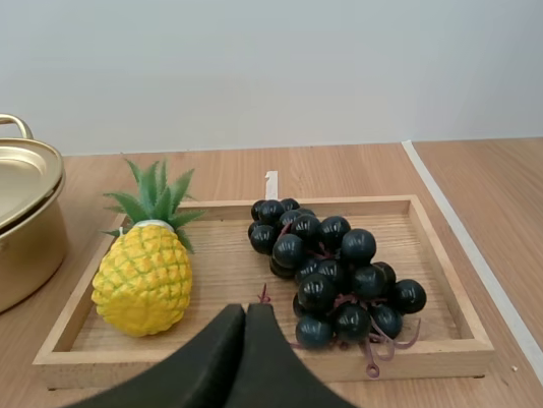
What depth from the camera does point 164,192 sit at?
293 millimetres

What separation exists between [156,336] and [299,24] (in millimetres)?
326

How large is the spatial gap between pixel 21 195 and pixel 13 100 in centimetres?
23.2

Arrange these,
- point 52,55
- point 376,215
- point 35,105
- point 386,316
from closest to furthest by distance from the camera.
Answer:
point 386,316 → point 376,215 → point 52,55 → point 35,105

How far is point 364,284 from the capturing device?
21.9 cm

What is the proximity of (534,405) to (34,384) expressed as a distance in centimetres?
29.0

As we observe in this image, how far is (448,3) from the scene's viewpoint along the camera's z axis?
0.391 m

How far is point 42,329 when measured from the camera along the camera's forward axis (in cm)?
27.6

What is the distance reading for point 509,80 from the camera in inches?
16.97

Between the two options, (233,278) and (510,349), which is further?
(233,278)

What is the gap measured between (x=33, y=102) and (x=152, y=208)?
27.4 cm

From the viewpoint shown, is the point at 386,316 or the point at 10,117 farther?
the point at 10,117

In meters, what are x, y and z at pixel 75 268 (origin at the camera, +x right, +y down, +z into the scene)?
(-0.159, 0.052, 0.326)

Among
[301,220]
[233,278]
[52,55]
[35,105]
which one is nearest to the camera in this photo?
[301,220]

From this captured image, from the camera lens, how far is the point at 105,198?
410 mm

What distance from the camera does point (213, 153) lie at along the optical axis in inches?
18.94

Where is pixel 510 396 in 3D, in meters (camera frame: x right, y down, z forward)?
(0.134, 0.108, 0.210)

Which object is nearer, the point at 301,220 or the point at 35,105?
the point at 301,220

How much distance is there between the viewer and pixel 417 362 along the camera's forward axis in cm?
21.6

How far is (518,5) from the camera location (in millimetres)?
390

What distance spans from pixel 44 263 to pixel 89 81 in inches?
9.08

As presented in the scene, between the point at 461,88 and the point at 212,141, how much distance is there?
295 millimetres

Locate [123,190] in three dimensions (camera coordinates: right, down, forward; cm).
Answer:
(-15.5, -1.4, 42.1)
